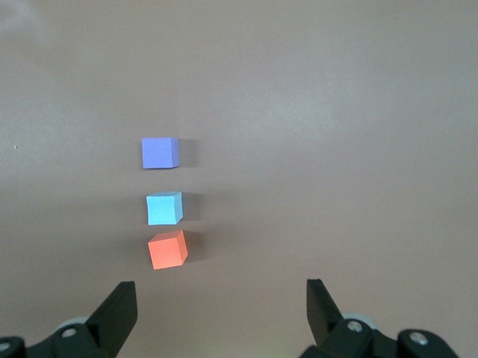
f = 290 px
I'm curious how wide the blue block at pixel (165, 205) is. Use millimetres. 71 mm
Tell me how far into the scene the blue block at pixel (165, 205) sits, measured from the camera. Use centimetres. 58.7 cm
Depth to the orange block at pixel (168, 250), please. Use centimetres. 59.9 cm
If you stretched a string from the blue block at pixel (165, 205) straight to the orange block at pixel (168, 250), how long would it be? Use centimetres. 9.5 cm
